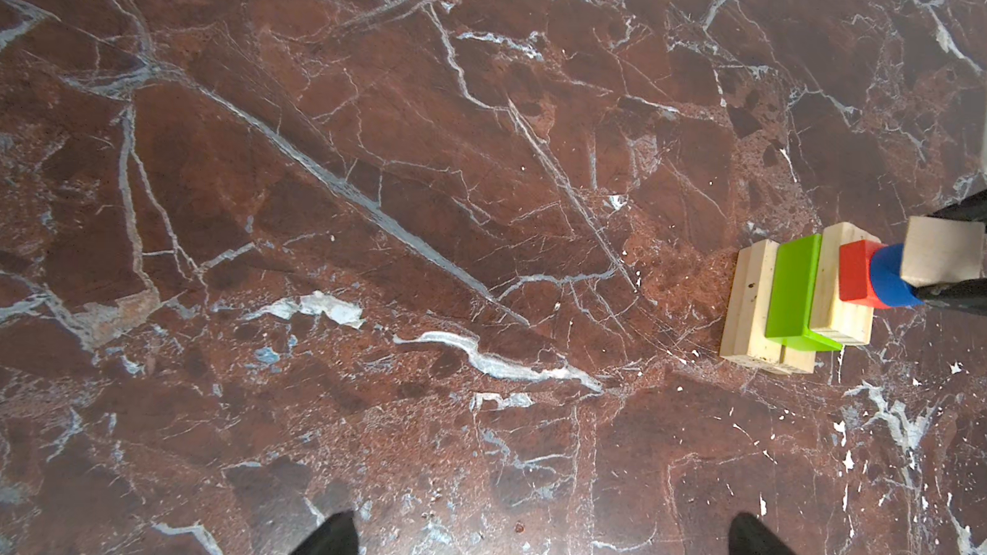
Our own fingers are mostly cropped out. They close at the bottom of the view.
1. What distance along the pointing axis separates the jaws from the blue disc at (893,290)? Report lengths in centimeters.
About 12 centimeters
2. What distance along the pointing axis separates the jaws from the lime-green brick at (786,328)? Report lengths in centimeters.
About 16 centimeters
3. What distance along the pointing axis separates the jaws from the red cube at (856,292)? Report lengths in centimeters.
About 14 centimeters
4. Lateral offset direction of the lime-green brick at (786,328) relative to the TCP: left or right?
Right
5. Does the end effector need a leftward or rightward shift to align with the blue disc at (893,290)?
Right
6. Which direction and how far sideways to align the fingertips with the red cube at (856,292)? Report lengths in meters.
Right 0.17 meters
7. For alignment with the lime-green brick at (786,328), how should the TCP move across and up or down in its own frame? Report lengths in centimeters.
Right 15 centimeters, then down 4 centimeters
